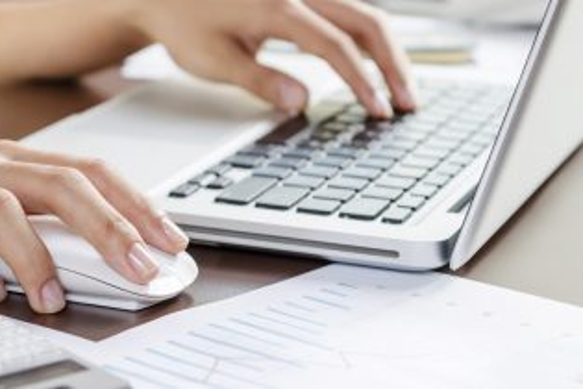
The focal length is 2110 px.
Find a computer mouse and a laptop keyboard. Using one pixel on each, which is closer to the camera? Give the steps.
Computer mouse: at (95, 271), depth ≈ 103.6 cm
Laptop keyboard: at (359, 156), depth ≈ 123.5 cm
Comparison: 103.6 < 123.5
Closer: computer mouse
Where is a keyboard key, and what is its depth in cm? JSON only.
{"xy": [247, 189], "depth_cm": 115.0}
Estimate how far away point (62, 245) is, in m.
1.049
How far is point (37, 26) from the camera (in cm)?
152.4
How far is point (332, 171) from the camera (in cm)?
119.3
